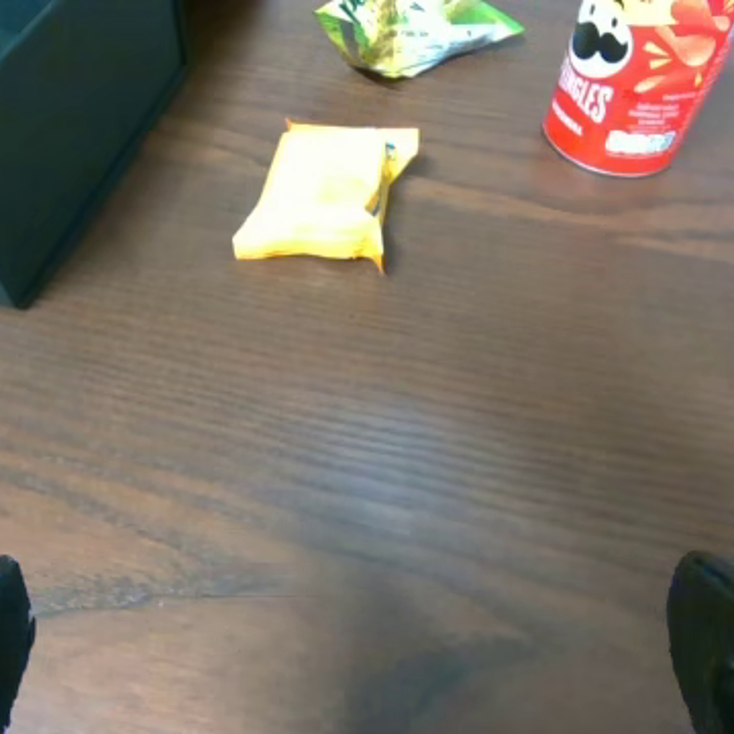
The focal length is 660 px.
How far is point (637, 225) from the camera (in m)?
0.299
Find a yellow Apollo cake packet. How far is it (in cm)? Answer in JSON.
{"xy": [337, 164], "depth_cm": 27.9}
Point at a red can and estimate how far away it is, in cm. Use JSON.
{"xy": [651, 43], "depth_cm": 26.6}
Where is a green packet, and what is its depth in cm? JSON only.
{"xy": [396, 37], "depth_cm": 34.3}
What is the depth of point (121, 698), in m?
0.182
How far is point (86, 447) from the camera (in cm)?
22.6
